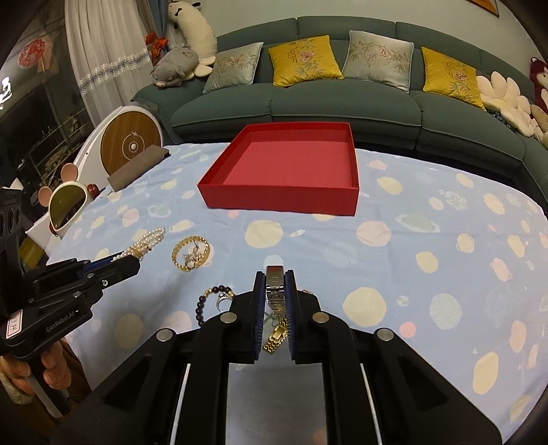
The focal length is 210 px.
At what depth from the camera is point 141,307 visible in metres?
0.229

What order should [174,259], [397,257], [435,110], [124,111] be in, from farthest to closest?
[124,111] → [435,110] → [174,259] → [397,257]

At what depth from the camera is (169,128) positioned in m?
1.187

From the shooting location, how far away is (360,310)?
0.637 ft

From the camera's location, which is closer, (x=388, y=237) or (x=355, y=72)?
(x=388, y=237)

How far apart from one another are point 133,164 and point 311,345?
0.708 m

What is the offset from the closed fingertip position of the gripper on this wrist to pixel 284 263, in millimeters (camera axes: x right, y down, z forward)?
(11, 13, 123)

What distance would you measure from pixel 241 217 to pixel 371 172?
24.4 cm

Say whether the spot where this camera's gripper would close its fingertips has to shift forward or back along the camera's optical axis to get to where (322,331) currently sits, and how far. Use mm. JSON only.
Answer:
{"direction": "back", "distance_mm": 63}

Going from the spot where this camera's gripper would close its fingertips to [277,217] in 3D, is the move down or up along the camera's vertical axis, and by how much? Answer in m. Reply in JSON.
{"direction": "up", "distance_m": 0.043}

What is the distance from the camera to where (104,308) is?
0.748ft

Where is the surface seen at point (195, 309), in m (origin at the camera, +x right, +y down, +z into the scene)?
(-0.093, 0.103, 0.222)

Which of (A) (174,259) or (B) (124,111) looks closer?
(A) (174,259)

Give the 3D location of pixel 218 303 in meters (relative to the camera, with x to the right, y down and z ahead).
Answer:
(-0.065, 0.094, 0.225)

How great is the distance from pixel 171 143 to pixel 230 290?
4.789 feet

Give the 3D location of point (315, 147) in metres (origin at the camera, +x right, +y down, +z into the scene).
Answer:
(0.091, -0.164, 0.436)

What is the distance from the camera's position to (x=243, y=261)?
263mm

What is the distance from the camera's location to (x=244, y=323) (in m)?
0.074

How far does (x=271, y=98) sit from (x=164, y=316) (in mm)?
1017

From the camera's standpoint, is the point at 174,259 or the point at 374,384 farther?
the point at 174,259

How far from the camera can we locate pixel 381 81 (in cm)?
88.6

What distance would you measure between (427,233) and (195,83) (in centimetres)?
164.1

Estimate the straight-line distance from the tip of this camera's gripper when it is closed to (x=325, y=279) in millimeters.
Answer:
117

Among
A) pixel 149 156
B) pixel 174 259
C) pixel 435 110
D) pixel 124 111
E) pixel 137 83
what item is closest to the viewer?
pixel 174 259

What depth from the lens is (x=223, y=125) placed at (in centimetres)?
103.1

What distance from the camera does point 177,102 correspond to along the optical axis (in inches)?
45.15

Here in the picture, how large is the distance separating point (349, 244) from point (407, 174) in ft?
0.682
